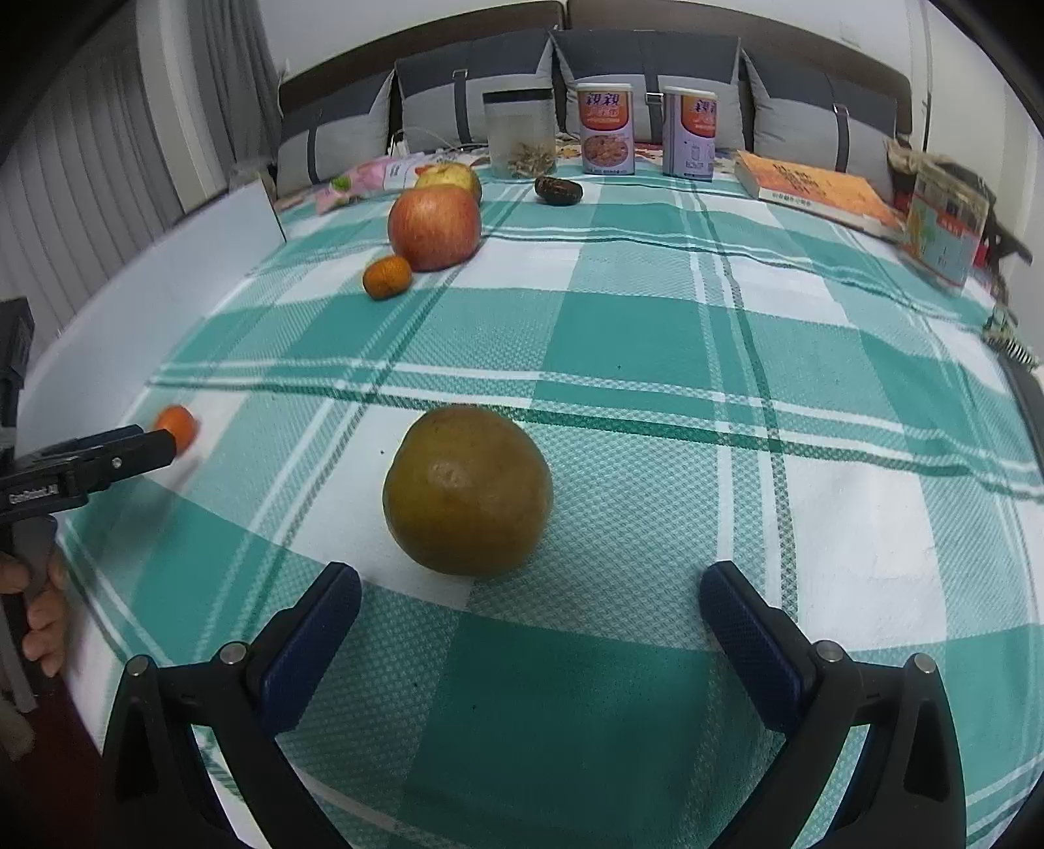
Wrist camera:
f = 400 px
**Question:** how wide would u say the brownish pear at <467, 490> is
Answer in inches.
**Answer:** 1.7 in.

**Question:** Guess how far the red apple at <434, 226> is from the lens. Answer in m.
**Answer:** 0.224 m.

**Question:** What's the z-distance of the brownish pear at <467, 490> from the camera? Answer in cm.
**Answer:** 9.3 cm.

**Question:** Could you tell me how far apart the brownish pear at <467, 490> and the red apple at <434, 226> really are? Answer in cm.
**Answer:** 20.5 cm.

